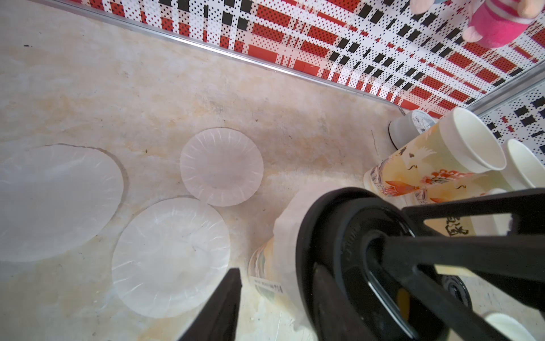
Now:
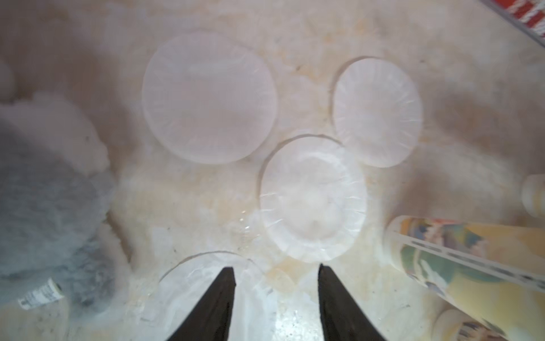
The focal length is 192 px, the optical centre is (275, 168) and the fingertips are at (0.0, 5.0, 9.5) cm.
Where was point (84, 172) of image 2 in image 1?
out of view
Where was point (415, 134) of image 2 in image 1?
[260, 171]
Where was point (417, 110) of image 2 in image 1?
[257, 154]
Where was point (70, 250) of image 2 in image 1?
out of view
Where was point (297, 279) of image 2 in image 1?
[171, 338]
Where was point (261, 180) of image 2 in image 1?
[113, 254]
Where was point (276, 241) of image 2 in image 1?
[134, 309]
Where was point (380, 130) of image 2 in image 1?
[231, 176]
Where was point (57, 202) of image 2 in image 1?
out of view
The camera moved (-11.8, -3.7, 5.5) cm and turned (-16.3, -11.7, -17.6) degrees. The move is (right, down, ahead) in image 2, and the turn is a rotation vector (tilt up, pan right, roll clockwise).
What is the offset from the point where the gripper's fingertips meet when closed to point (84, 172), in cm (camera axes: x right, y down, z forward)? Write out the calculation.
Same point in image 1: out of view, so can't triangulate
Depth ≈ 12.1 cm
Right of the camera = (x - centre x) · depth / focal length = (84 - 275) · 12.1 / 192 = -12.0 cm
Down from the camera = (y - centre y) · depth / focal length = (172 - 168) · 12.1 / 192 = 0.3 cm
From the fingertips = (right, down, depth) - fingertips = (-12.0, 0.3, 12.1) - (0.0, 5.0, 9.5) = (-12.0, -4.7, 2.6) cm
Between the fingers? no
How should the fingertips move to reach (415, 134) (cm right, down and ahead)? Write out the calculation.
Same point in image 1: (260, 171)
Lens distortion: small
With the camera's turn undone = (260, 171) rotated by (16.3, 11.7, 17.6) degrees = (308, 117)
Parallax in x = 308 - 415 = -107 px
Pixels from centre = 308 - 275 = 33 px
Depth = (focal length · move right - pixels from centre · move ahead) / parallax = (192 · (-11.8) - 33 · 5.5) / (-107) = (-2265.6 - 181.5) / (-107) = -2447.1 / (-107) = 22.9 cm
Right of the camera ≈ 16.7 cm
Down from the camera ≈ -3.7 cm
From the fingertips = (right, down, depth) - fingertips = (16.7, -3.7, 22.9) - (0.0, 5.0, 9.5) = (16.7, -8.7, 13.4) cm
Between the fingers? no
